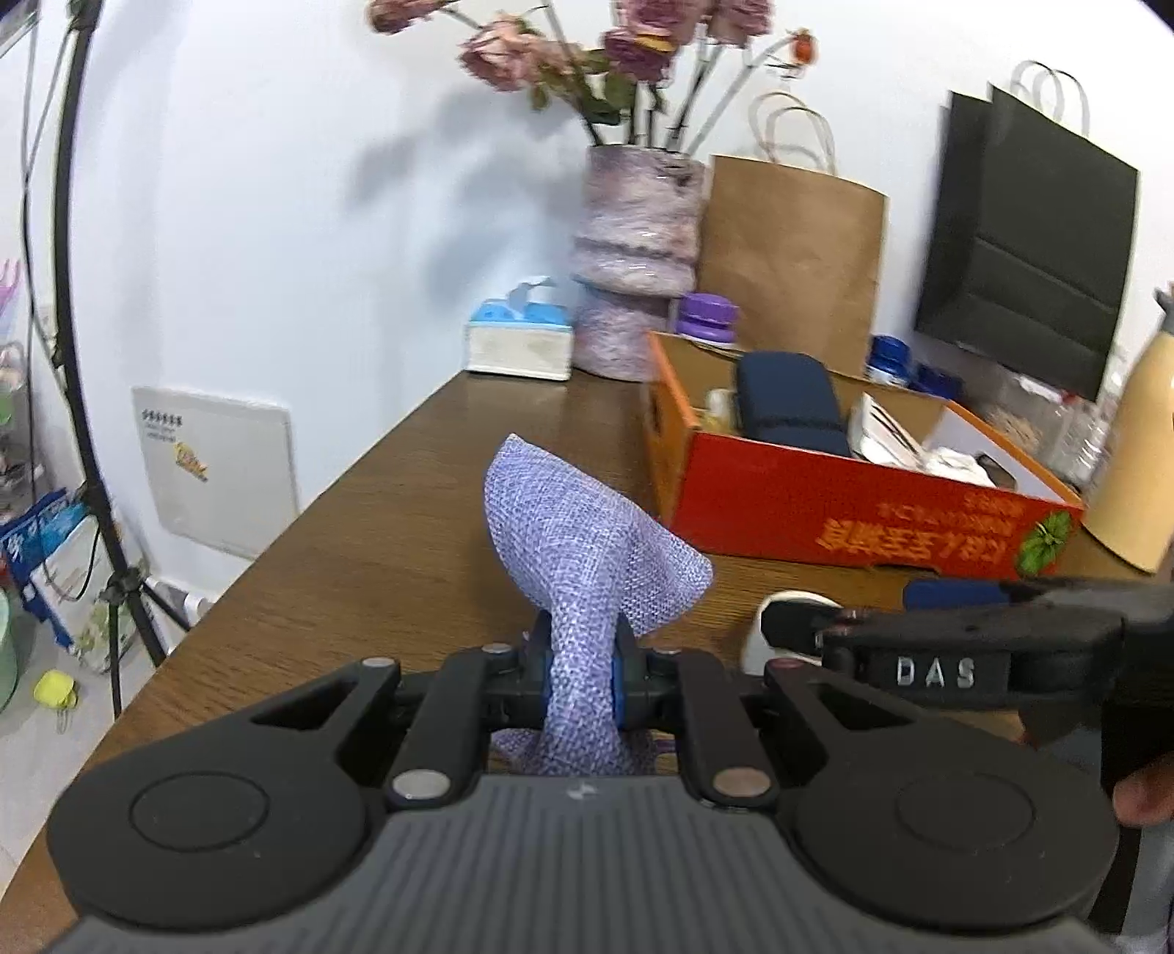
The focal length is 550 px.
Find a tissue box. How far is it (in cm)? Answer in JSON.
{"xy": [519, 336], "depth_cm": 50.3}
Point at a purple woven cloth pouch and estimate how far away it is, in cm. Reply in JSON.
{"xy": [572, 551], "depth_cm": 15.0}
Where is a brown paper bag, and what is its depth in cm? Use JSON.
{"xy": [792, 240], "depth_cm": 50.1}
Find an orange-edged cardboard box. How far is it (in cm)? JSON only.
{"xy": [731, 494], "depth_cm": 27.4}
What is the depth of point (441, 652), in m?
0.208
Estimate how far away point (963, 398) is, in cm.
56.3
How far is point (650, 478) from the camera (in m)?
0.367
